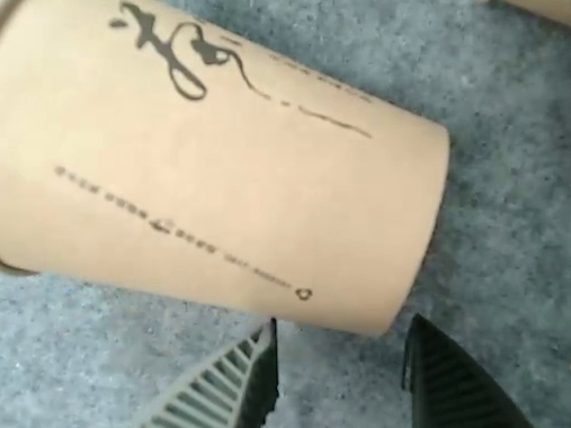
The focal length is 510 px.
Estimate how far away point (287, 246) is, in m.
0.10
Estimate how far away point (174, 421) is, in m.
0.09
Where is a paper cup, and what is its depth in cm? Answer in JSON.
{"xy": [220, 178], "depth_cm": 9.5}
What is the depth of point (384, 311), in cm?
10.7
